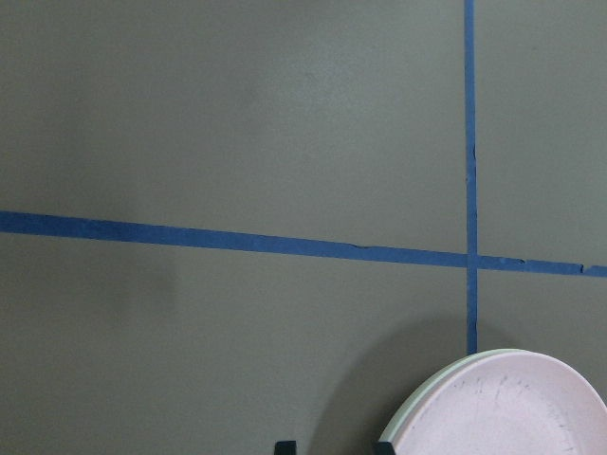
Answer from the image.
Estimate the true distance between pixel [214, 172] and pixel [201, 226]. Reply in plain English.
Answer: My estimate is 0.031 m.
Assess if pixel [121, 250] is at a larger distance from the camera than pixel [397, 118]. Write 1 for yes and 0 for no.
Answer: 0
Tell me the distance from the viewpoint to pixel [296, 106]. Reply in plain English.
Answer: 0.275 m from the camera.
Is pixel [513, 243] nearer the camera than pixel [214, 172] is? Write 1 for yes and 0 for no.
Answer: 0
